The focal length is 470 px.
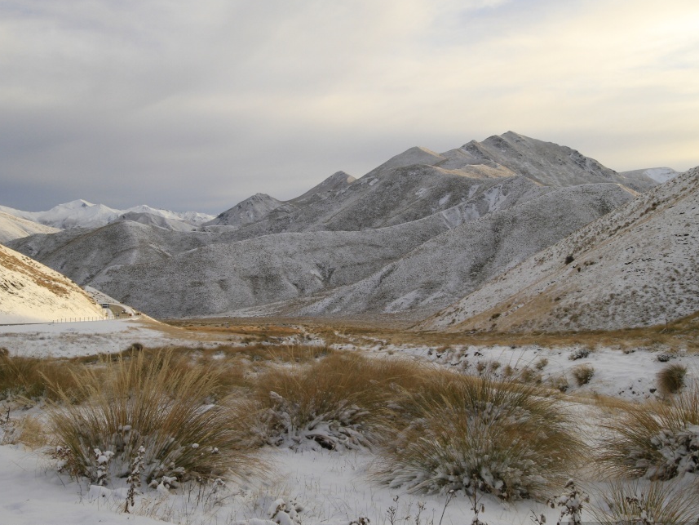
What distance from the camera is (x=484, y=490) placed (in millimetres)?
4889

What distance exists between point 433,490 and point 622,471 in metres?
2.17

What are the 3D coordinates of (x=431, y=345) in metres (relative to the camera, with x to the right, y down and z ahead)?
(4.06, 4.14, 23.34)

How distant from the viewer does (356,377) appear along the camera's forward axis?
25.6ft

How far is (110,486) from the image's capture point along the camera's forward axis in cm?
447

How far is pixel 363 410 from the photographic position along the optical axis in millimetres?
7106

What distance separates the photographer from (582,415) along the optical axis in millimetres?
7533

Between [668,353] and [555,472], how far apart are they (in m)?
9.85

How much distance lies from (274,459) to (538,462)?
3.21 metres

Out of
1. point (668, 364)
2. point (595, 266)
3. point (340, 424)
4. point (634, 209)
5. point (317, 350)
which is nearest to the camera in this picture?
point (340, 424)

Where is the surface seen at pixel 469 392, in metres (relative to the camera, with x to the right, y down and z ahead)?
(1.62, 1.77, 6.42)

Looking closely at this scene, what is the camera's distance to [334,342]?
28.4 meters

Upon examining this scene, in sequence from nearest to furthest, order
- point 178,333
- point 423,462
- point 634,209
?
point 423,462
point 178,333
point 634,209

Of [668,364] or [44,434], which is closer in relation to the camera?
[44,434]

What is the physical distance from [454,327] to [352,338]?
13446 mm

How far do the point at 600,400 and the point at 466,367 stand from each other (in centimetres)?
627

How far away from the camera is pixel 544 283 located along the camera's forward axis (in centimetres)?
3880

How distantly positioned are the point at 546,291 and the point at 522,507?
33.5m

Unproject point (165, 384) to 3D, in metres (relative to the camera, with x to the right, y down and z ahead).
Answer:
(-2.30, 1.52, 5.73)

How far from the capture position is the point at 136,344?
67.2 ft

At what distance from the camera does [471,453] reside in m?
4.99

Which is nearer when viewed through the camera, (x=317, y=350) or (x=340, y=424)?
(x=340, y=424)

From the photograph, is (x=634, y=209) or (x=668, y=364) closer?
(x=668, y=364)
